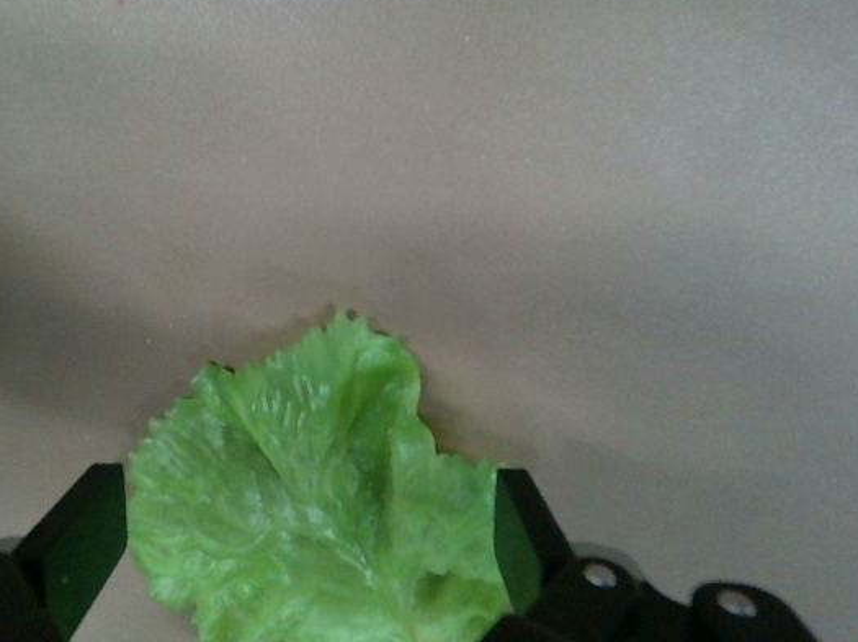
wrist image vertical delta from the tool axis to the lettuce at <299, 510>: down 0.7 in
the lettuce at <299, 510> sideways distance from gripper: left 0.2 in
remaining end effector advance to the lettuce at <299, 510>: 0.7 in
